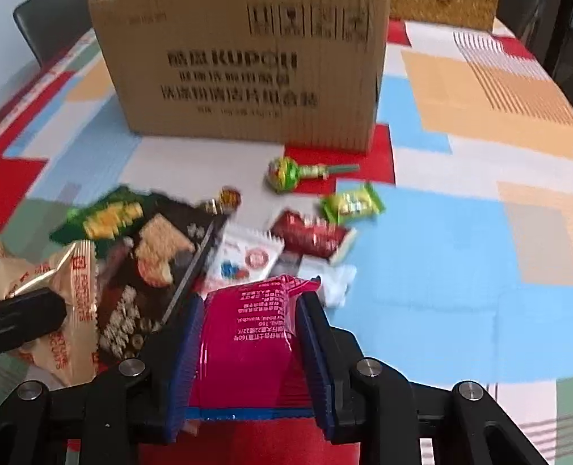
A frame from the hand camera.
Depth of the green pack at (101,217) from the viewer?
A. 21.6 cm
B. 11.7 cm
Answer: A.
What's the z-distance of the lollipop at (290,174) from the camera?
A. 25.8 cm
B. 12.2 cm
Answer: A.
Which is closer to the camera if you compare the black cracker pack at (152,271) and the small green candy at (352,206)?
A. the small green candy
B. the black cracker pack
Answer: B.
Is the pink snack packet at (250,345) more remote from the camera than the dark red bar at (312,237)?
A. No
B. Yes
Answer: A.
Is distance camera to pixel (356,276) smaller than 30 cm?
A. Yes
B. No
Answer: A.
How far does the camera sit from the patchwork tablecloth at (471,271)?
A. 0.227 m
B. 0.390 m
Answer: A.
